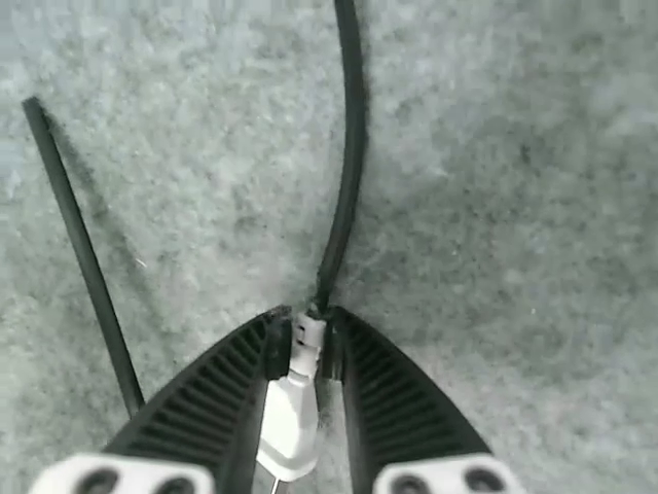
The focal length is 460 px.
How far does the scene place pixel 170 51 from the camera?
122 millimetres

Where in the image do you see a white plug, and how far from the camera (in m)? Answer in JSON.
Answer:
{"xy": [289, 422], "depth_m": 0.118}

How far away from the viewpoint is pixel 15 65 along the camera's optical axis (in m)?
0.136

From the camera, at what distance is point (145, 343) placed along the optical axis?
0.454ft

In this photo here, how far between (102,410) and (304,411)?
7.3 centimetres

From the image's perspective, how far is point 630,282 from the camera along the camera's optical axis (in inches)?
3.98

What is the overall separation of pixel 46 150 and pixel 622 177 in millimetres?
149

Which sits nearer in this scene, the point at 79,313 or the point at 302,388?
the point at 302,388

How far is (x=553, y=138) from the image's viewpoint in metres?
0.101

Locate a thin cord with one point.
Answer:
(81, 258)

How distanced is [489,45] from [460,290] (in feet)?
0.182

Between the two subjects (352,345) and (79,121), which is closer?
(352,345)

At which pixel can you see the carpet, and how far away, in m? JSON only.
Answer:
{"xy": [514, 206], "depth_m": 0.105}

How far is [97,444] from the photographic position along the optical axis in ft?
0.492

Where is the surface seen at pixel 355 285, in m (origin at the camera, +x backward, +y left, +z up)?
(-0.118, -0.004, -0.010)

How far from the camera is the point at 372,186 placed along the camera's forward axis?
11.3 cm

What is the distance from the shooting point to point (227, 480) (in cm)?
7.7

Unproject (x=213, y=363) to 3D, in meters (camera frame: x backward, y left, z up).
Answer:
(-0.101, 0.027, -0.025)

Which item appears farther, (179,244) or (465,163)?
(179,244)

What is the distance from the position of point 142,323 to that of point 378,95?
0.307 ft
